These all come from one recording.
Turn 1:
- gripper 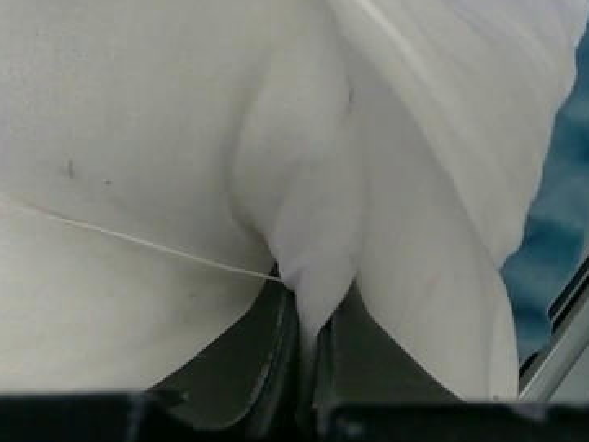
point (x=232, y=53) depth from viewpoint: 176 millimetres
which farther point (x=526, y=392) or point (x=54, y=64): Point (x=526, y=392)
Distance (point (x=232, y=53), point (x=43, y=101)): 55 millimetres
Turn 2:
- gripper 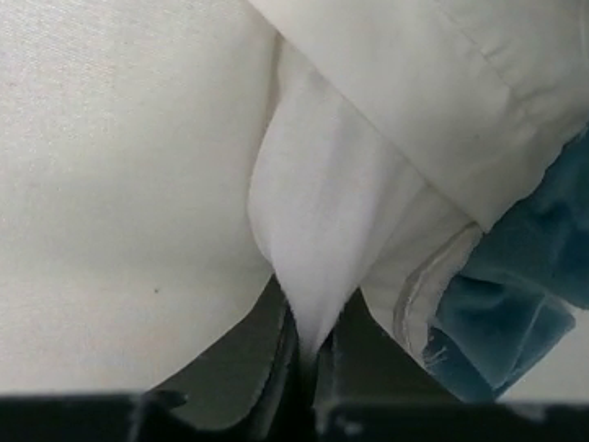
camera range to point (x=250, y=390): 79 millimetres
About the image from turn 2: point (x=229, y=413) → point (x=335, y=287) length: 57 millimetres
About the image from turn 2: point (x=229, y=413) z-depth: 69 millimetres
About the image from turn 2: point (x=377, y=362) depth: 88 millimetres
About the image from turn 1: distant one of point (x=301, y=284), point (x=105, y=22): Point (x=105, y=22)
